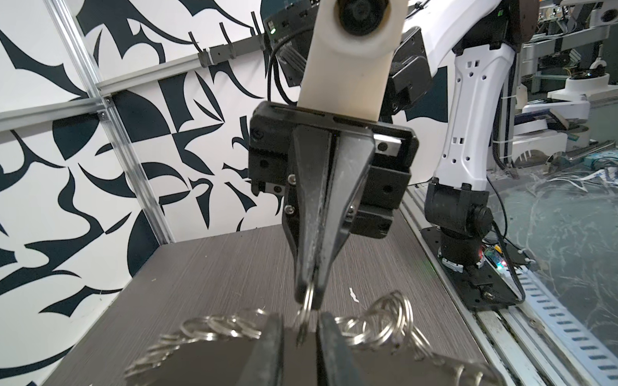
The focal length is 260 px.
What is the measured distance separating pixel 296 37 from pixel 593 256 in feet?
1.84

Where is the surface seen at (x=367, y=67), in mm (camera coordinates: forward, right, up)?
(139, 31, 64)

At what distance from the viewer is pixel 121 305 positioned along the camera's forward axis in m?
0.58

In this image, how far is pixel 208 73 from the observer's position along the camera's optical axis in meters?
0.66

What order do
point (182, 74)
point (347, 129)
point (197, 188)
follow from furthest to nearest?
point (197, 188) > point (182, 74) > point (347, 129)

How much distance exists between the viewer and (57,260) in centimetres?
53.2

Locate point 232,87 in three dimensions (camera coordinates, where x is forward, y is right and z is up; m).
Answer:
(0.669, -0.204, 0.262)

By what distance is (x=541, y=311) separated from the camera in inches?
14.98

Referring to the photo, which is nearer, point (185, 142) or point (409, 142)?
point (409, 142)

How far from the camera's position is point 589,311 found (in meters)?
0.37

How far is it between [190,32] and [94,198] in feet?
1.49

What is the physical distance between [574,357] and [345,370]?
0.42m

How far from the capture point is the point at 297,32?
181 millimetres

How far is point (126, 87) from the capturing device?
0.65 m

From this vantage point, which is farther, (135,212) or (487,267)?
(135,212)

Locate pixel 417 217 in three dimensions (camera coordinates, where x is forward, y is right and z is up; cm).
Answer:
(63.1, 25.5, -5.2)

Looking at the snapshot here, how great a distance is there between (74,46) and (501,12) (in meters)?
0.89

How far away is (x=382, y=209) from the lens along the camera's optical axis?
17.2cm

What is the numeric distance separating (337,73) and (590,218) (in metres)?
0.63

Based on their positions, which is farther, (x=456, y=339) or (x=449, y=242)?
(x=449, y=242)

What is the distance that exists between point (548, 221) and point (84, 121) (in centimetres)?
106.4

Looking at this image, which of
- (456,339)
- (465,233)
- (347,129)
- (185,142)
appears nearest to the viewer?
(347,129)

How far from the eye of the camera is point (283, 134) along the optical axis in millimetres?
145
